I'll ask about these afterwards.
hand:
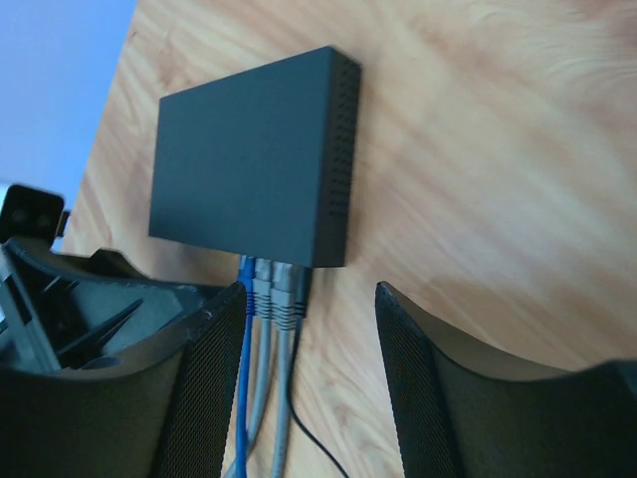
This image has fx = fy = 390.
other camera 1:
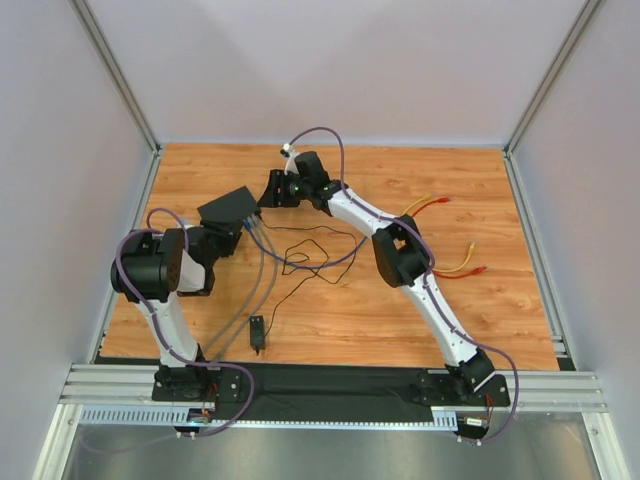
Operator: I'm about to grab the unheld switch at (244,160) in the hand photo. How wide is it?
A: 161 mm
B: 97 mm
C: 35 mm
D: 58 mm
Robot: B
